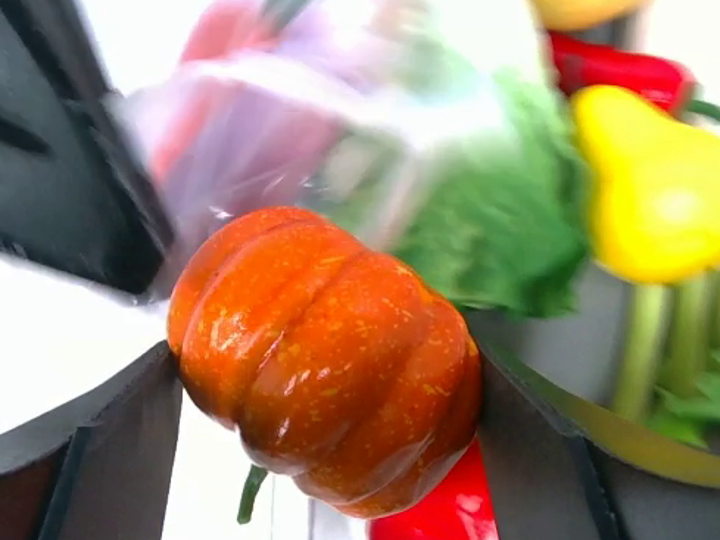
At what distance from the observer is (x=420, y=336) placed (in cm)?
12.2

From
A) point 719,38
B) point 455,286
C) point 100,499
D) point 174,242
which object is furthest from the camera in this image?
point 719,38

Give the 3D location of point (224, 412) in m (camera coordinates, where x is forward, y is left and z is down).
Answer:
(0.121, 0.029, 0.030)

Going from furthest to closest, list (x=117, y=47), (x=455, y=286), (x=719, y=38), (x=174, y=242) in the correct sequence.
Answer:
1. (x=117, y=47)
2. (x=719, y=38)
3. (x=455, y=286)
4. (x=174, y=242)

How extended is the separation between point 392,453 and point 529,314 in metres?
0.145

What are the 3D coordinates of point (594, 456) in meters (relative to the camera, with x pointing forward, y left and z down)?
(0.081, -0.033, 0.026)

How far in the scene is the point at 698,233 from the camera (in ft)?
0.712

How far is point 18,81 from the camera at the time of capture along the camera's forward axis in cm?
9.1

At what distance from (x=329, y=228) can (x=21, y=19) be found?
0.233 ft

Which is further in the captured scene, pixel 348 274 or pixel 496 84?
pixel 496 84

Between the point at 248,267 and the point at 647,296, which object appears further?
the point at 647,296

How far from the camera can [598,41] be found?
0.298 meters

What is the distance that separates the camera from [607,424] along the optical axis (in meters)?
0.093

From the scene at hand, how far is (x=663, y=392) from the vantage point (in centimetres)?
28.5

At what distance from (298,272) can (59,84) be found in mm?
54

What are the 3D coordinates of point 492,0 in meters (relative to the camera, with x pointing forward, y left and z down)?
(0.245, -0.055, -0.113)

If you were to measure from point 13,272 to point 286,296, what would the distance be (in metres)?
0.300

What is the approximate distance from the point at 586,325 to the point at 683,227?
9.7 centimetres

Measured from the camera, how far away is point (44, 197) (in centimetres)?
10.2

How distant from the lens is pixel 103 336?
330 millimetres

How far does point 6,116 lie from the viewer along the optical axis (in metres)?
0.093

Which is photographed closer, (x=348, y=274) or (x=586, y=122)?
(x=348, y=274)

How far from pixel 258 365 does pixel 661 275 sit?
18.5 centimetres
